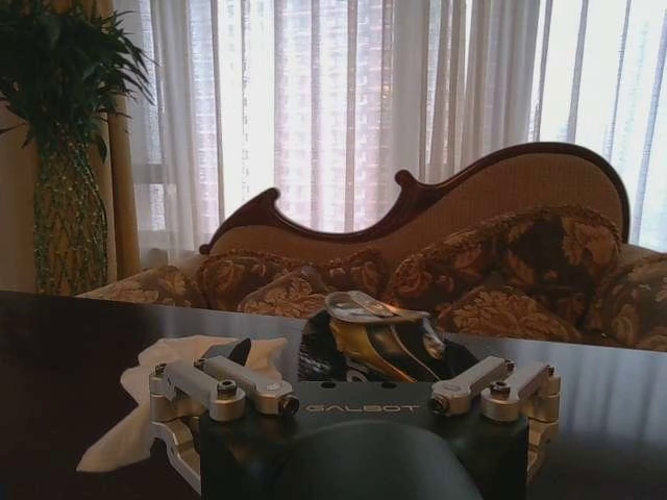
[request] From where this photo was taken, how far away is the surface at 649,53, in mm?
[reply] 1866mm.
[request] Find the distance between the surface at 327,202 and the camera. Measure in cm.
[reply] 229.8cm.
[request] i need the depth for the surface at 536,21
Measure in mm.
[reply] 1950mm.
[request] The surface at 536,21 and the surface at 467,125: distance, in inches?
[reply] 22.2in.
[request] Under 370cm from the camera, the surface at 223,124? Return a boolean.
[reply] True
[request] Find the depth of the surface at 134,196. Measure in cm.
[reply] 249.8cm.
